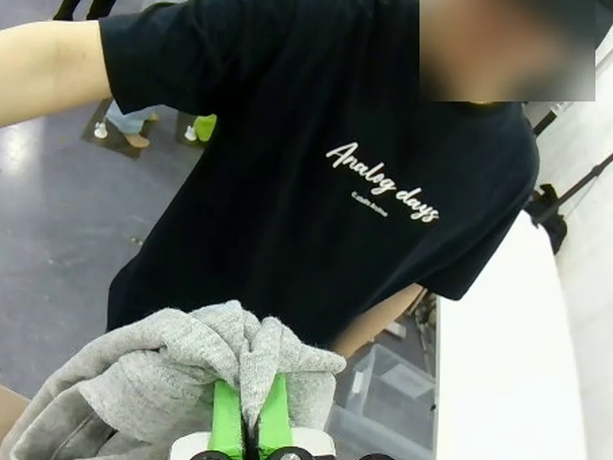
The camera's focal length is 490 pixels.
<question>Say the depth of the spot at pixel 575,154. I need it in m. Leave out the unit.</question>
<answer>2.526</answer>
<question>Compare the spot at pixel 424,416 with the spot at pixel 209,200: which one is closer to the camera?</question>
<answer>spot at pixel 209,200</answer>
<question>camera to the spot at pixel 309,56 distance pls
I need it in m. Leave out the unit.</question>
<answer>0.439</answer>
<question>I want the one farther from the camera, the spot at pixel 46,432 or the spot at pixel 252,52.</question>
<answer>spot at pixel 252,52</answer>
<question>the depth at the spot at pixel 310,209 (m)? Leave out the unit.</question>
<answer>0.510</answer>
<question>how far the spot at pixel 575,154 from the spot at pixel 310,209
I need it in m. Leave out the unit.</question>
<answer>2.577</answer>
